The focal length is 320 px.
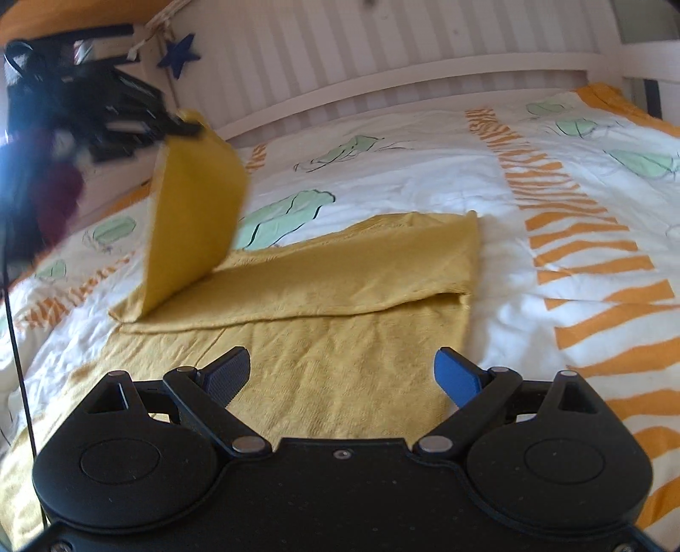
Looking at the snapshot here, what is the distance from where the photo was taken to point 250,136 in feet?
4.12

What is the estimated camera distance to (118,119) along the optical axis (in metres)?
0.15

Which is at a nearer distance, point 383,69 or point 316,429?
point 316,429

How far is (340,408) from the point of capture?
0.489ft

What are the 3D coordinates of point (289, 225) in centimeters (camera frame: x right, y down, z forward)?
(-7.9, -7.6, 45.0)

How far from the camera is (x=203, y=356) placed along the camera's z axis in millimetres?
227

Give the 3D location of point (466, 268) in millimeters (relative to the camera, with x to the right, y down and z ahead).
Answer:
(89, -7, 221)

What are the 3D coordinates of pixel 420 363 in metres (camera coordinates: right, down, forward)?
(0.041, 0.045, 0.160)

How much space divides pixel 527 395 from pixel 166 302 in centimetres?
34.9

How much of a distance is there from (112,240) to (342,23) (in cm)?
108.5

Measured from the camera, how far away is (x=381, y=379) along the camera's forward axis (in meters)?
0.16

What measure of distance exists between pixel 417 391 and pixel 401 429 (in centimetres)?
2.3

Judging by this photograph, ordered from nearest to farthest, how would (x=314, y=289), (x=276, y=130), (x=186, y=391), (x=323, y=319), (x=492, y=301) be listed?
1. (x=186, y=391)
2. (x=492, y=301)
3. (x=323, y=319)
4. (x=314, y=289)
5. (x=276, y=130)

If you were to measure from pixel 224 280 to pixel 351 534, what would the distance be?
0.32 metres

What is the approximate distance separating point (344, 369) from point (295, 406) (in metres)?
0.04

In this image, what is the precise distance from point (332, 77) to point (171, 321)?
1112mm

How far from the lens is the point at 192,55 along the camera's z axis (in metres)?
1.08

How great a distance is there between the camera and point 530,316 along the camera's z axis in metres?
0.17

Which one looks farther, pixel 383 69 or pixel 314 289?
pixel 383 69

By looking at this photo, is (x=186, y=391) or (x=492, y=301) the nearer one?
(x=186, y=391)

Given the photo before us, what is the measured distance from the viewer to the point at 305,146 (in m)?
1.06

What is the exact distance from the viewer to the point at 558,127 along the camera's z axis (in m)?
0.53

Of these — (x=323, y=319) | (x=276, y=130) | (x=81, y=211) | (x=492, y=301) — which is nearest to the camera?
(x=492, y=301)
